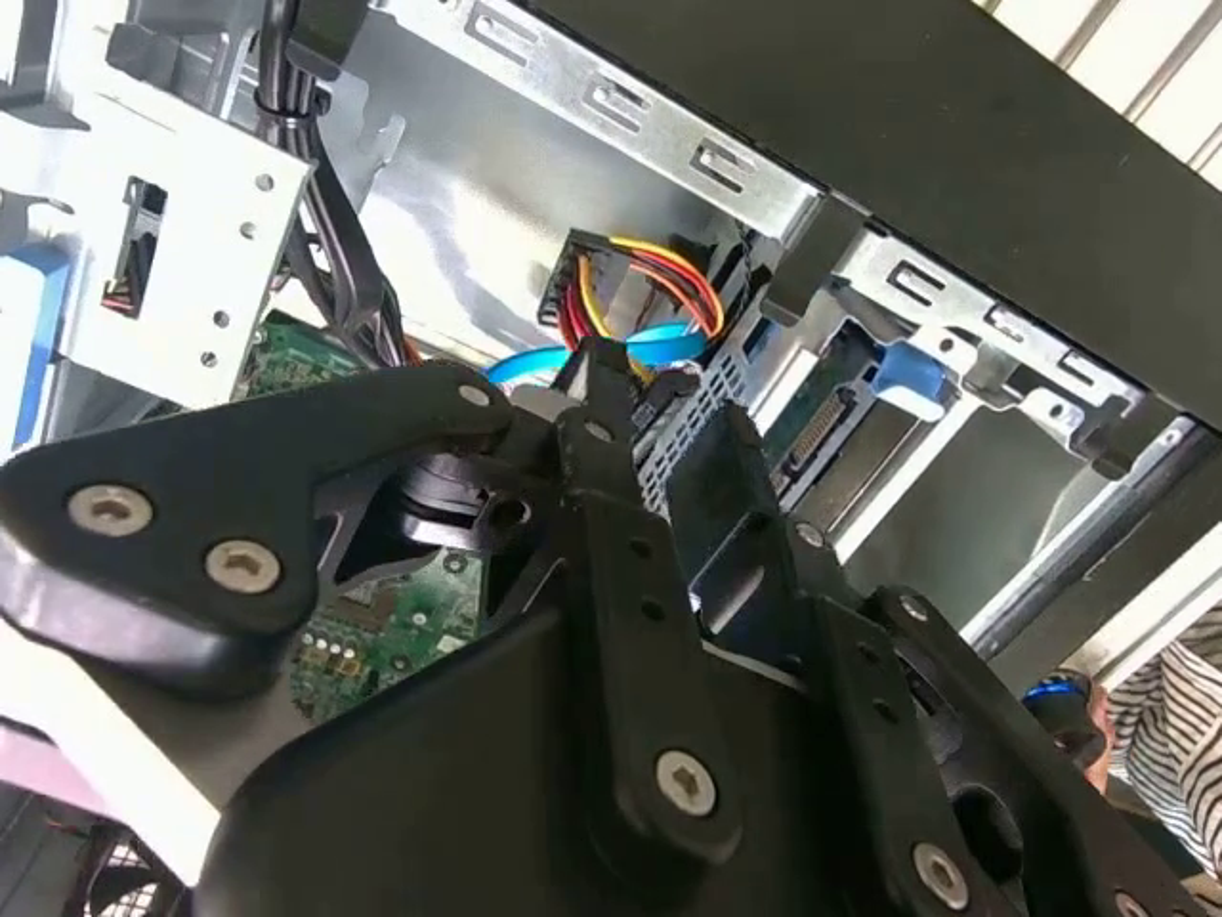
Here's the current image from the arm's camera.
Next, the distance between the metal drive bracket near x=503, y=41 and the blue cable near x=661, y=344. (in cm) 11
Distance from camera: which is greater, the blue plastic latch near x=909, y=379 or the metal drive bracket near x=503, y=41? blue plastic latch
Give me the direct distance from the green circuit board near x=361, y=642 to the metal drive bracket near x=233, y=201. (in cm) 29
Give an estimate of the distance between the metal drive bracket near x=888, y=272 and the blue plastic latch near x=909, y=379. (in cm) 3
